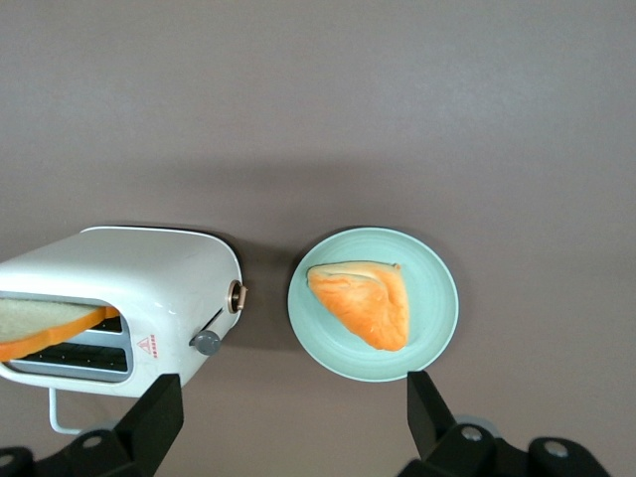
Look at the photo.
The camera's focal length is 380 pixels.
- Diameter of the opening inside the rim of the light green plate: 18.9 centimetres
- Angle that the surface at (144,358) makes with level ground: 2 degrees
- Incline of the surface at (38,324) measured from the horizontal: 86 degrees
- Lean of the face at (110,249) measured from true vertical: 3 degrees
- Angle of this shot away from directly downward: 18 degrees
